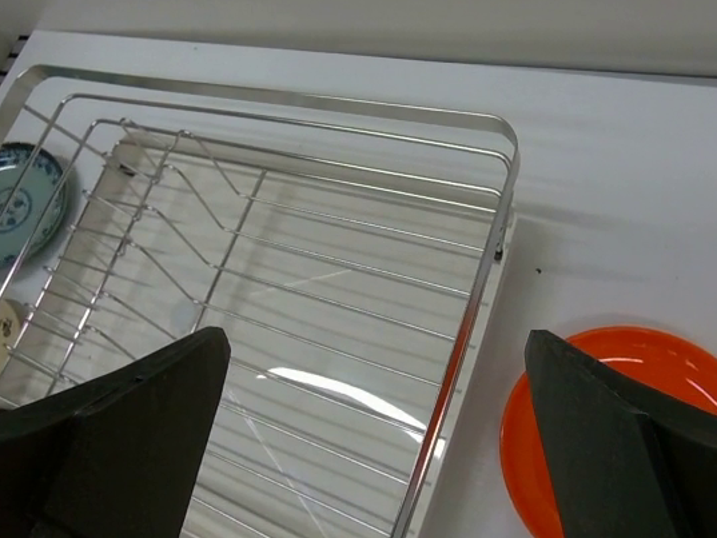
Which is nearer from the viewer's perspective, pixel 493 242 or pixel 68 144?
pixel 493 242

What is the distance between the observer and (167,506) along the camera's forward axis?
115 mm

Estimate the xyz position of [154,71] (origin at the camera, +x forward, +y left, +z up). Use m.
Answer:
(0.592, 0.225, 0.218)

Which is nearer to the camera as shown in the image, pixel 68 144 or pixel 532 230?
pixel 532 230

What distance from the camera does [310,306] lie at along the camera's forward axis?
0.39 meters

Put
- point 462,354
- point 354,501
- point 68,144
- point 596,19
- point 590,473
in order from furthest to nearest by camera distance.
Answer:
point 68,144 > point 596,19 > point 354,501 > point 462,354 > point 590,473

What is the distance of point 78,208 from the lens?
1.832 feet

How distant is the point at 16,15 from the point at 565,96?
2.216ft

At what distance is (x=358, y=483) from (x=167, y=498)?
244mm

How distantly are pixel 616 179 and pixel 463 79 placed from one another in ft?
0.51

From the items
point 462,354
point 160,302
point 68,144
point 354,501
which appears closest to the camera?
point 462,354

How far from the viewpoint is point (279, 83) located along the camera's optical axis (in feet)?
1.70

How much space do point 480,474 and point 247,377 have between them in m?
0.18

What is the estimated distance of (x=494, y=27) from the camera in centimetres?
41.1

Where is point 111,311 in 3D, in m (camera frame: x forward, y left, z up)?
(0.465, 0.212, -0.037)

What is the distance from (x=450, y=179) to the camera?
0.40 meters

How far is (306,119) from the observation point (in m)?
0.48

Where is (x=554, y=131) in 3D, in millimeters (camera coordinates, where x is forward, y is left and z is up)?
(397, -153, 107)

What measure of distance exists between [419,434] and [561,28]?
0.32 m

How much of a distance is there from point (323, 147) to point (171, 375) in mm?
362

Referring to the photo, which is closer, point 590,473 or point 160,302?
point 590,473

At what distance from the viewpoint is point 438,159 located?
16.34 inches

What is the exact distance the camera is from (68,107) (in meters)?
0.63
